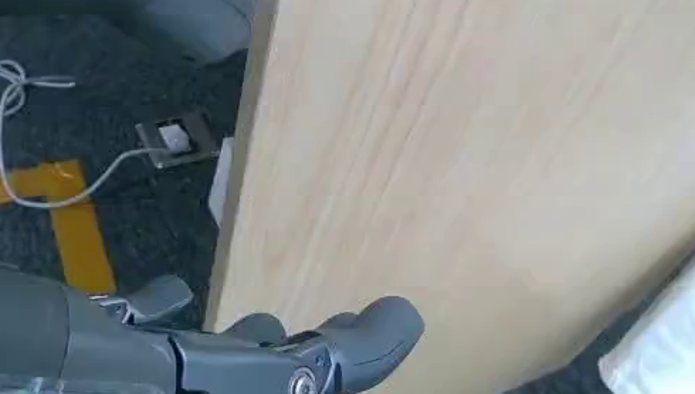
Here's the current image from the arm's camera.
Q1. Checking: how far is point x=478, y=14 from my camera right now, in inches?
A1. 10.3 in

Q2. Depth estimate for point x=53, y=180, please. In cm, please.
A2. 88.1 cm

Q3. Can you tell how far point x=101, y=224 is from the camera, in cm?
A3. 86.4 cm

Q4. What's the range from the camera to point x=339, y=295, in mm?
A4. 399 mm

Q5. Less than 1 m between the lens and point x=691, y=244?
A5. yes

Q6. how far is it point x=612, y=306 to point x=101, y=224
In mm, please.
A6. 682 mm

